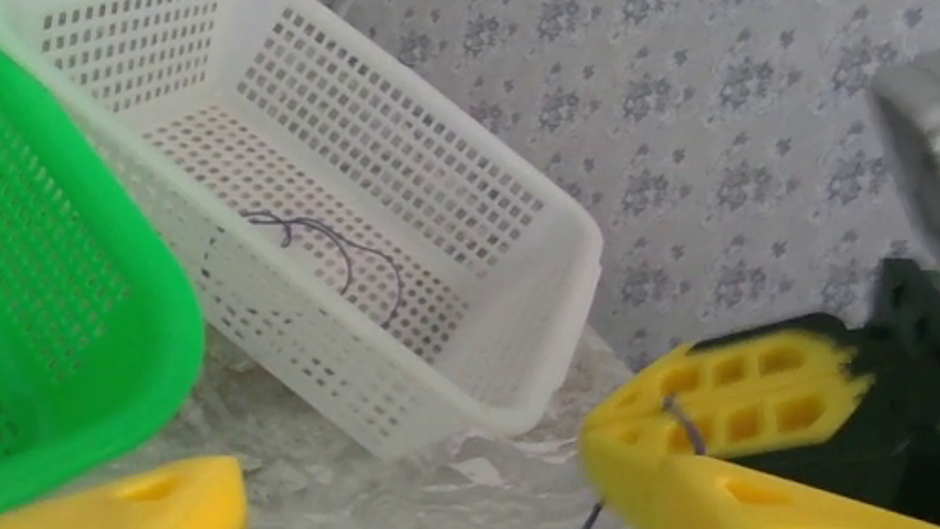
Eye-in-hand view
**Suppose you drive the end effector forward by 6 inches. Would you still come up short of the green basket at column 16, row 320?**
Yes.

**Quick one: lateral offset from the jaws to the green basket at column 16, row 320 in inches?**
For the green basket at column 16, row 320: 7.9 inches left.

